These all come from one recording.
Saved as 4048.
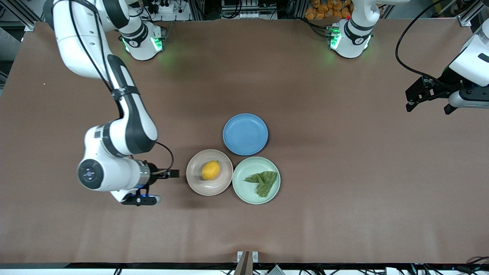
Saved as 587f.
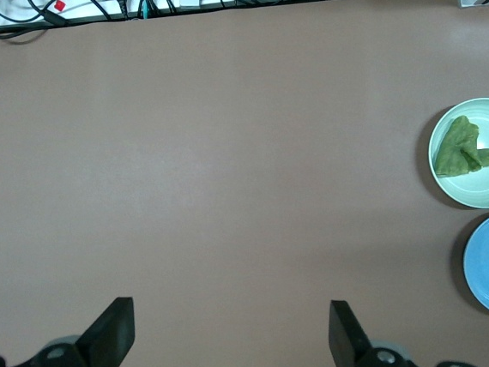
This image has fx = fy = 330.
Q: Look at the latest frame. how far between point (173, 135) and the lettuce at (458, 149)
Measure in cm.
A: 52.7
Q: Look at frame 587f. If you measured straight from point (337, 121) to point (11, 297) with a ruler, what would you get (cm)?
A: 71.6
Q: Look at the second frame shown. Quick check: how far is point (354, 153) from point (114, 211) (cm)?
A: 47.3
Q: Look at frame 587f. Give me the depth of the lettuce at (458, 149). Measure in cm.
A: 59.1
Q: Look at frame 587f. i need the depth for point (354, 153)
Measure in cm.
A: 62.1
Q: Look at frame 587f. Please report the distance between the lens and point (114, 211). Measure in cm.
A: 64.4
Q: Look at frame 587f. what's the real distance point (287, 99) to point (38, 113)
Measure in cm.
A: 48.5
